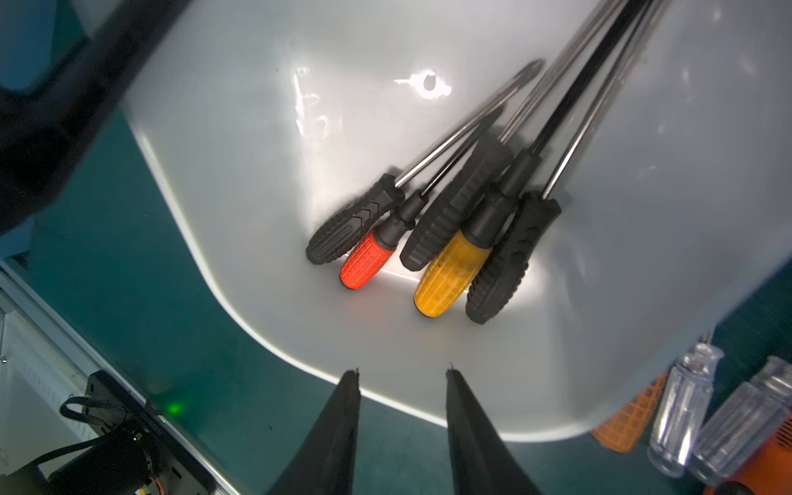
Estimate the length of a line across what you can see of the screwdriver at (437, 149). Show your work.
True size: about 14.4 cm
Endpoints: (309, 260), (543, 59)
Size in pixels = sqrt((543 - 309)^2 + (260 - 59)^2) = 308 px
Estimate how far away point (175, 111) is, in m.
0.094
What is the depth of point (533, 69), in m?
0.114
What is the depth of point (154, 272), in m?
0.284
